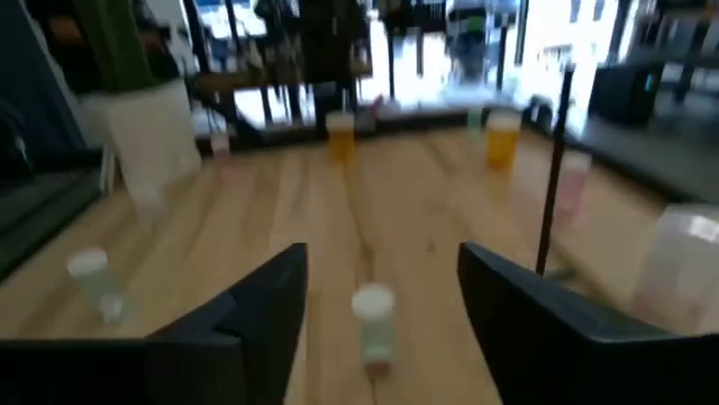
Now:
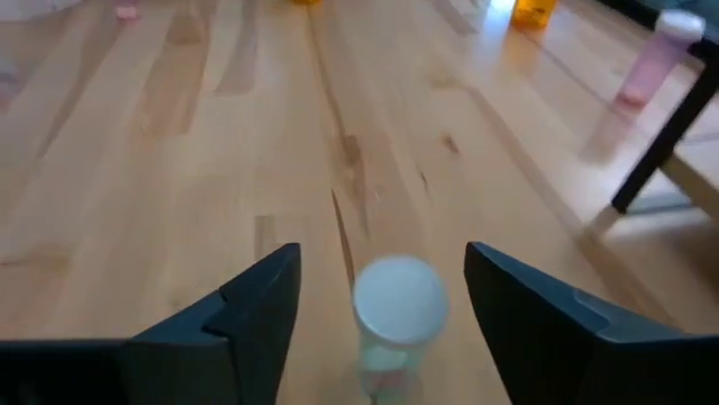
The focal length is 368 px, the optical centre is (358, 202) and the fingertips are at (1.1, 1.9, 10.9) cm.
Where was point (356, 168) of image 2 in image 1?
[370, 264]
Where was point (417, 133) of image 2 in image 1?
[411, 240]
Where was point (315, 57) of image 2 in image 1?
[347, 196]
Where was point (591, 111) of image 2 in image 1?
[536, 222]
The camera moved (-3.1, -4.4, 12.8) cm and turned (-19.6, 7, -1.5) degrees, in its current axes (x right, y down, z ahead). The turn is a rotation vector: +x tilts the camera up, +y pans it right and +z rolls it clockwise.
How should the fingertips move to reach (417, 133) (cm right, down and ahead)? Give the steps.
In image 1: (411, 240)
Lens distortion: small
Corrected for the turn = (411, 240) rotated by (19.6, -7, 1.5) degrees = (367, 113)
Shift in x = 367 − 417 = -50 px
Pixels from centre = 367 − 358 = 9 px
Depth = (focal length × move right − pixels from centre × move ahead) / shift = (368 × (-3.1) − 9 × 12.8) / (-50) = (-1140.8 − 115.2) / (-50) = -1256 / (-50) = 25.1 cm
Right of the camera = (x − centre x) × depth / focal length = (417 − 358) × 25.1 / 368 = 4.0 cm
Down from the camera = (y − centre y) × depth / focal length = (133 − 202) × 25.1 / 368 = -4.7 cm
From the fingertips = (right, down, depth) − fingertips = (4.0, -4.7, 25.1) − (1.1, 1.9, 10.9) = (2.9, -6.6, 14.2) cm
Is that point where the fingertips would close? no
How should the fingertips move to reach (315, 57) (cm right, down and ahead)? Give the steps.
In image 1: (347, 196)
Lens distortion: small, but the parallax is too slight for a reliable depth
Estimated depth ≈ 32.6 cm
Right of the camera = (x − centre x) × depth / focal length = (315 − 358) × 32.6 / 368 = -3.8 cm
Down from the camera = (y − centre y) × depth / focal length = (57 − 202) × 32.6 / 368 = -12.8 cm
From the fingertips = (right, down, depth) − fingertips = (-3.8, -12.8, 32.6) − (1.1, 1.9, 10.9) = (-4.9, -14.7, 21.7) cm
Is that point where the fingertips would close? no
